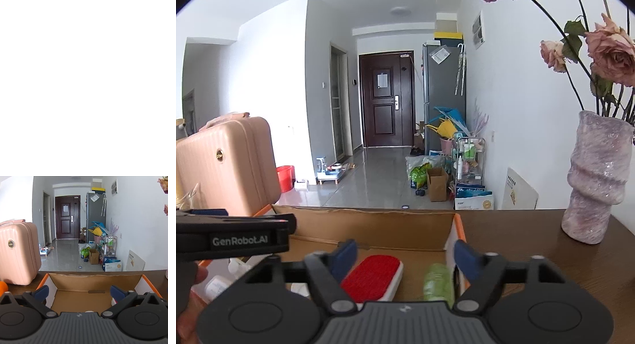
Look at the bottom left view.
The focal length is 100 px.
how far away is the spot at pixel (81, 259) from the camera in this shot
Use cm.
About 247 cm from the camera.

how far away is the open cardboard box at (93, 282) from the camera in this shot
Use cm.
About 30 cm from the camera.

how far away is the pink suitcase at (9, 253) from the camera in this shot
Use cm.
About 25 cm from the camera.

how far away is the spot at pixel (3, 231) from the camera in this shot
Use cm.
About 22 cm from the camera.

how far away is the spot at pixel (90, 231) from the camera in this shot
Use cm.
About 263 cm from the camera.

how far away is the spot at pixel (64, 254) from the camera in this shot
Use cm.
About 279 cm from the camera.

